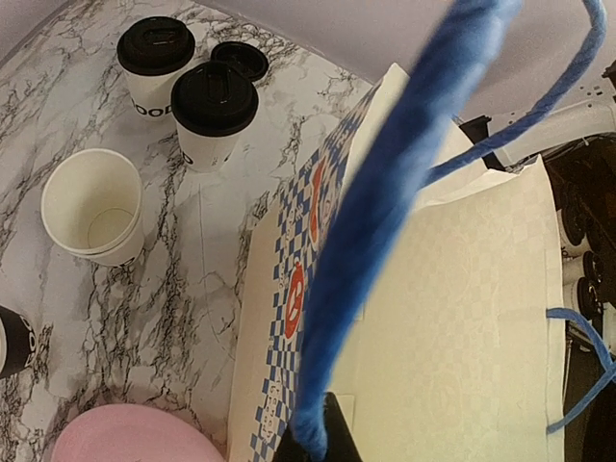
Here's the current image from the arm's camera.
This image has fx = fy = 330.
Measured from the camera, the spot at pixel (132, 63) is 266 millimetres away.
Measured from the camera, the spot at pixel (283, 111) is 454 millimetres away.
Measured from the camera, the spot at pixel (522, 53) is 453 millimetres away.
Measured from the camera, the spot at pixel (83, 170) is 227 millimetres away.
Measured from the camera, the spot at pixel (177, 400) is 297 millimetres away.
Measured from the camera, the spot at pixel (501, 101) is 570 millimetres away.
